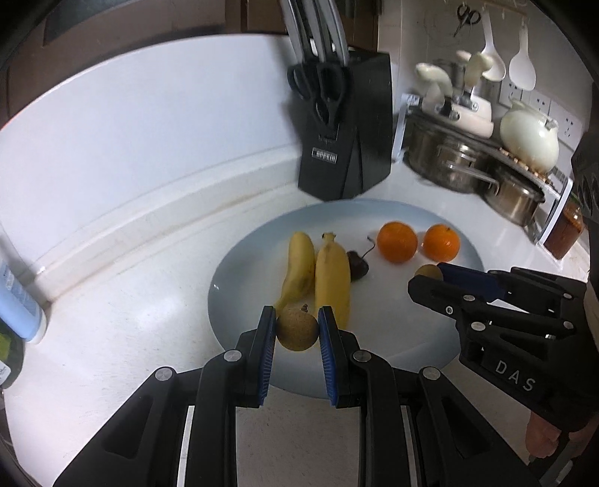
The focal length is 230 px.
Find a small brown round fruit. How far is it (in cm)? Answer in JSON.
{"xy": [296, 332], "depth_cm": 11.5}
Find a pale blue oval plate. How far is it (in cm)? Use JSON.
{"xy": [239, 284], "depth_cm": 20.8}
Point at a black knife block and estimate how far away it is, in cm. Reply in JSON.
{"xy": [346, 146], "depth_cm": 27.0}
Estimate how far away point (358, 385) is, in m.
0.069
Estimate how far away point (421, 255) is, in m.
0.250
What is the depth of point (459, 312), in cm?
9.3
